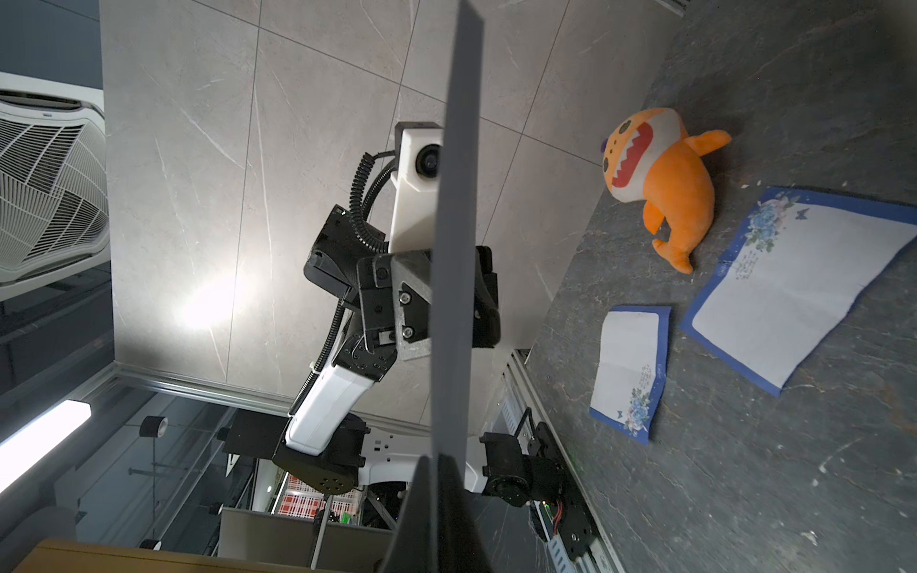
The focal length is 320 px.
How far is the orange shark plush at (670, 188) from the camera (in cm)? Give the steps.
Physical size ≈ 15.7 cm
Opposite edges: (603, 161), (713, 205)
Apparent size = √((713 - 603)² + (205 - 161)²) = 118 px
Distance from the camera = focal length × physical size / apparent size = 320 × 15.7 / 118 = 42.6 cm
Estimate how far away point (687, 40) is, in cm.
50.6
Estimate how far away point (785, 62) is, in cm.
36.0
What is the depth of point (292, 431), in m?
0.401
